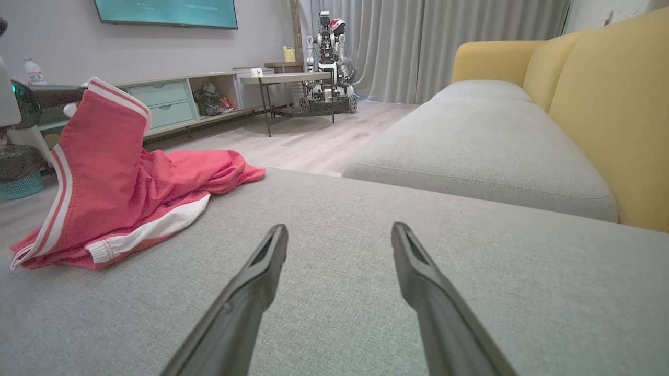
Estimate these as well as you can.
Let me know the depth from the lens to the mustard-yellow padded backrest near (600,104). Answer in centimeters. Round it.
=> 63 cm.
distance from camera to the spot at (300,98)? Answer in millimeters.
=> 2917 mm.
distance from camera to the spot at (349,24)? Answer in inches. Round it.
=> 130 in.
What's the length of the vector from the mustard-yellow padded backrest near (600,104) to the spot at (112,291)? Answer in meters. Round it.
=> 1.01 m.
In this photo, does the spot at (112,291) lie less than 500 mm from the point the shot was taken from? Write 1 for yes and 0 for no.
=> 1
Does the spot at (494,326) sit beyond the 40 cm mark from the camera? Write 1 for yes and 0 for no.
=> 0
